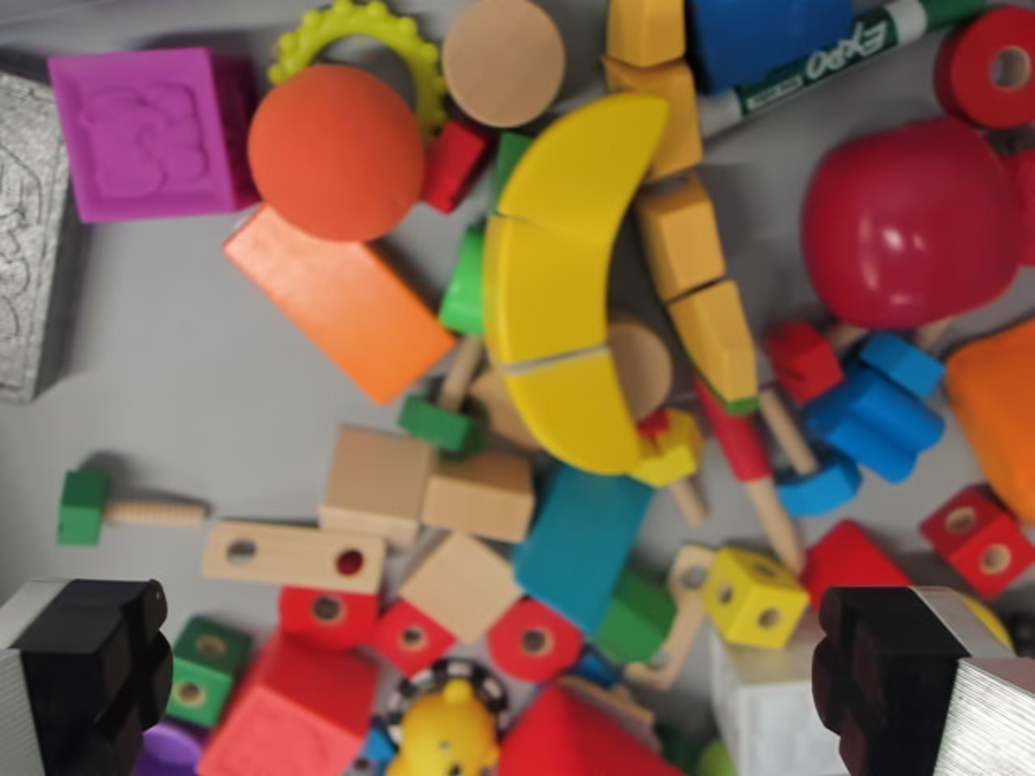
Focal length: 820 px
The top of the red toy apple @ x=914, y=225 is 7 cm above the table.
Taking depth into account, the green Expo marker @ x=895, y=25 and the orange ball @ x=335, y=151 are 22 cm apart.
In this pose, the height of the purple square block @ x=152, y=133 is 5 cm.
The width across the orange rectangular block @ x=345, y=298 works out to 5 cm.
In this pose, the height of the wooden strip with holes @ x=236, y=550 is 2 cm.
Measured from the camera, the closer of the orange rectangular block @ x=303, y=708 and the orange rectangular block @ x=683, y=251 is the orange rectangular block @ x=683, y=251.
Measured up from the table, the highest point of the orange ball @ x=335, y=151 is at 7 cm.
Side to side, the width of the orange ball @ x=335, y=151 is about 6 cm.
